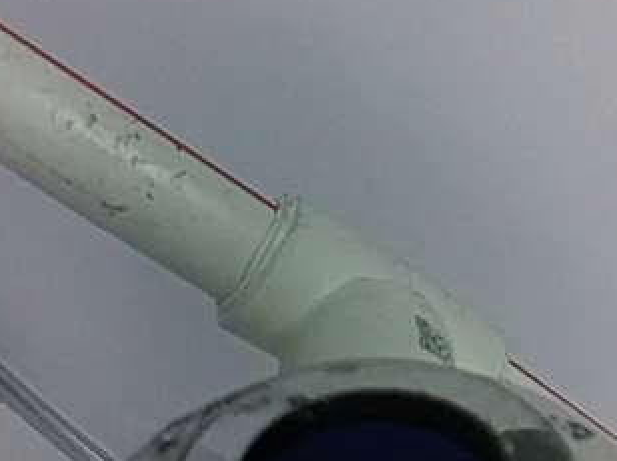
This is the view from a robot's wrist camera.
[request] Tell me the distance from the viewpoint to the surface at 44,452. (in cm) Tell me briefly.
[reply] 54.8 cm.
[request] Looking at this photo, what's the depth of the surface at 126,322 (cm)? Tell me briefly.
[reply] It's roughly 57.0 cm from the lens.
[request] Measure the straight-line distance from the surface at 586,242 to the surface at 330,80. (in cm) Tell me briefly.
[reply] roughly 21.8 cm
[request] depth from camera for the surface at 574,2
(in cm) Tell me briefly.
[reply] Looks like 43.4 cm.
[request] Please estimate how far the surface at 44,452 lies from the surface at 574,2. (in cm) Tell me briefly.
[reply] roughly 55.0 cm
